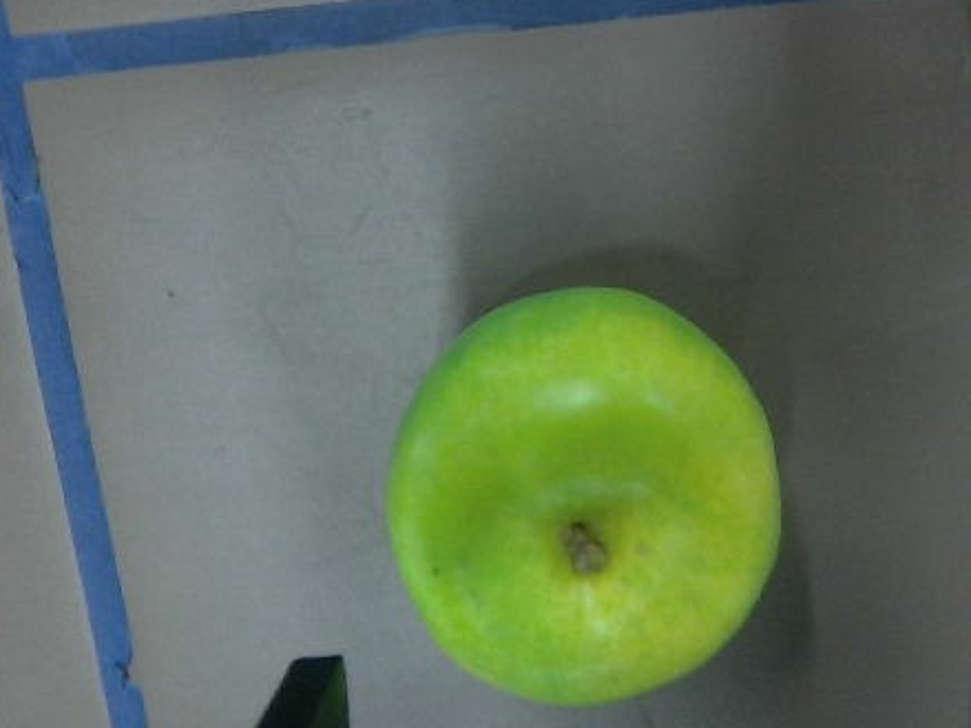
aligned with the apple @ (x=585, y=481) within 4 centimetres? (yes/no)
Yes.
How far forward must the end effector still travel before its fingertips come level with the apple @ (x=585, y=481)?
1.2 inches.
